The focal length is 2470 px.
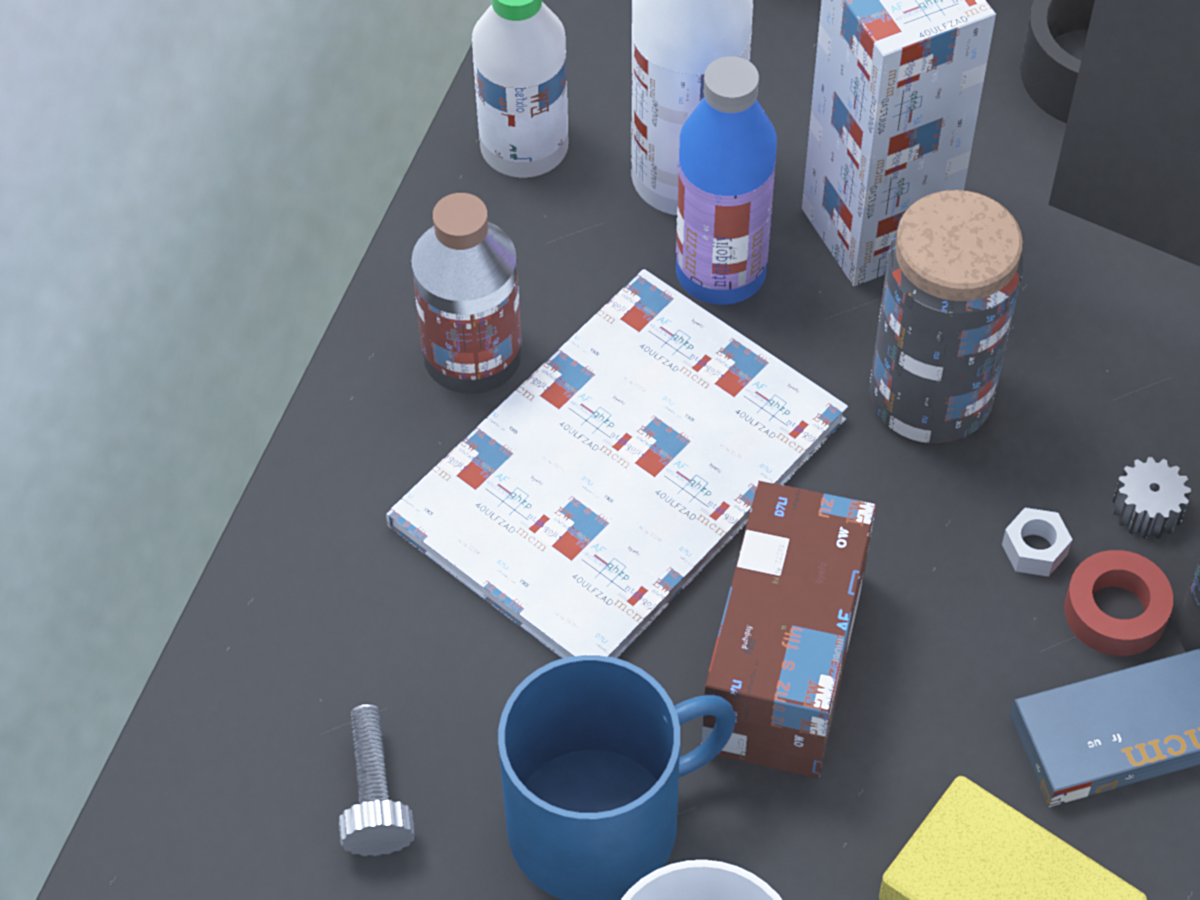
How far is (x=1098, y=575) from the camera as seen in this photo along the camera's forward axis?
1.36m

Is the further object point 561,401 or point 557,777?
point 561,401

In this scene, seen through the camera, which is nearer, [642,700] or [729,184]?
[642,700]

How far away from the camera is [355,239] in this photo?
206.2cm

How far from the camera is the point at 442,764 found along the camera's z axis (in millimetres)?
1326

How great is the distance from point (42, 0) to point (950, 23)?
0.51 meters

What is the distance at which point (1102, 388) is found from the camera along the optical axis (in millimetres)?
1456

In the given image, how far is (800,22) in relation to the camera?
5.301 ft

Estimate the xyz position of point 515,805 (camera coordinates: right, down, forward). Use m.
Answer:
(-0.042, 0.177, 1.226)

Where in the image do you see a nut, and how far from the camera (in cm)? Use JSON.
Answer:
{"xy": [1042, 528], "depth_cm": 139.4}

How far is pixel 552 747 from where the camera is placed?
1311 millimetres

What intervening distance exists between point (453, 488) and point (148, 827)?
256mm

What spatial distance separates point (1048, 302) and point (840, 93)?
19.7 cm

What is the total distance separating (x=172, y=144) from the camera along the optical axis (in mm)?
1632

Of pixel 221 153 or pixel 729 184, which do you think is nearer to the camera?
pixel 729 184

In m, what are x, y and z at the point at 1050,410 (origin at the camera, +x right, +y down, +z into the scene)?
(0.264, -0.023, 1.448)

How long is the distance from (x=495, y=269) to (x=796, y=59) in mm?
324

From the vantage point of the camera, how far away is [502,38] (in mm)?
1457
